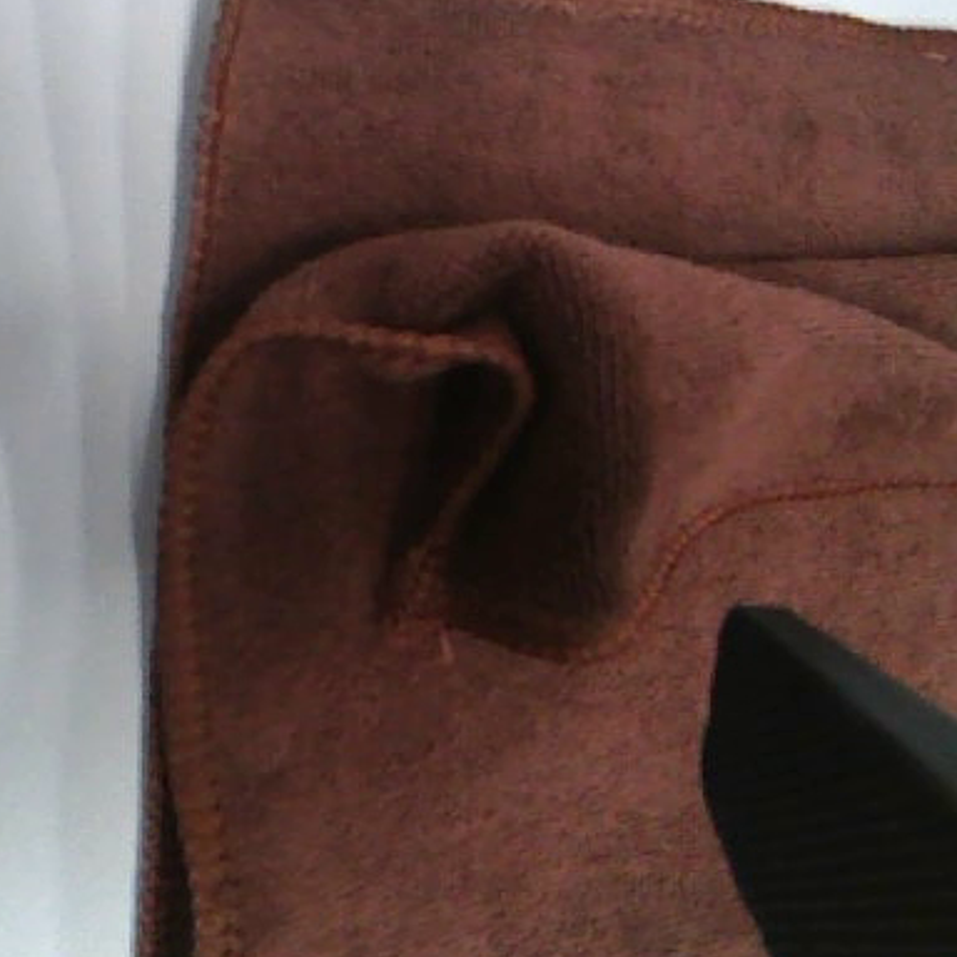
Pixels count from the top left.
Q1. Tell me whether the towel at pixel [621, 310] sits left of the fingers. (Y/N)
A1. N.

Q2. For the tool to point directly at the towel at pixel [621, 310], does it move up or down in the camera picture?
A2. up

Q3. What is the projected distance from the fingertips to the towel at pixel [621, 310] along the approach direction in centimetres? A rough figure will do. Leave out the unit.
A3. 4

